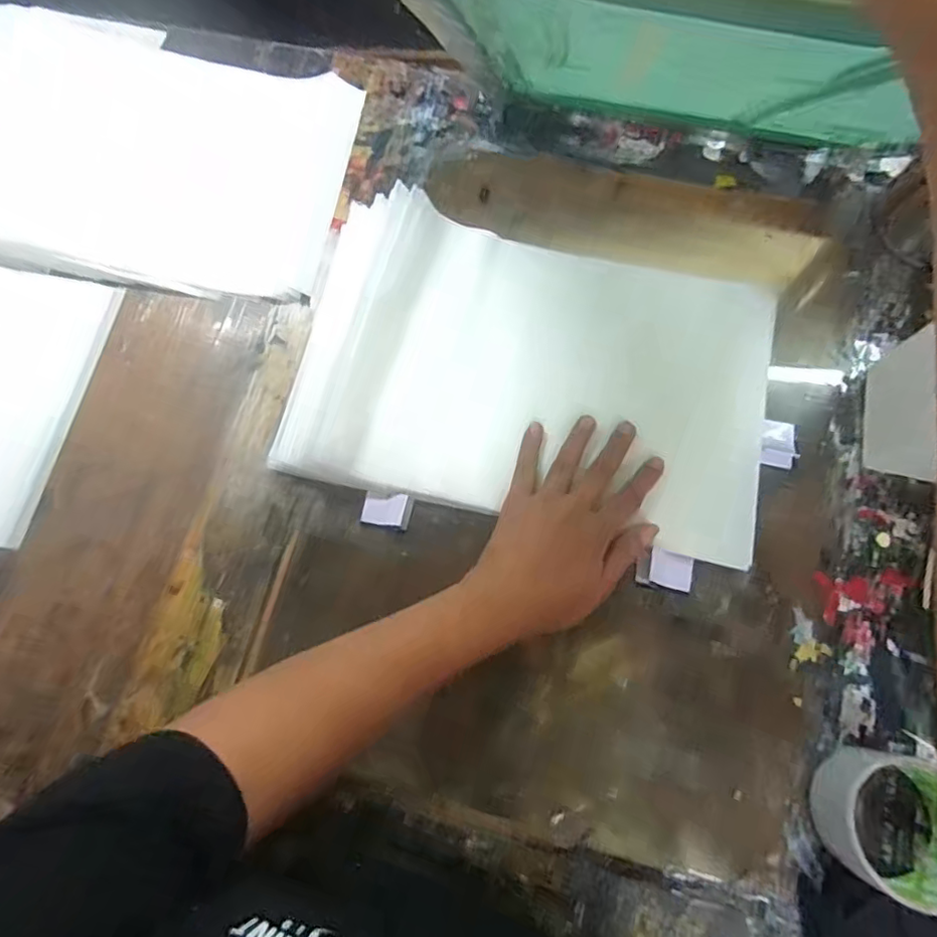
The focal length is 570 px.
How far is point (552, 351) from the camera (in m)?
0.45
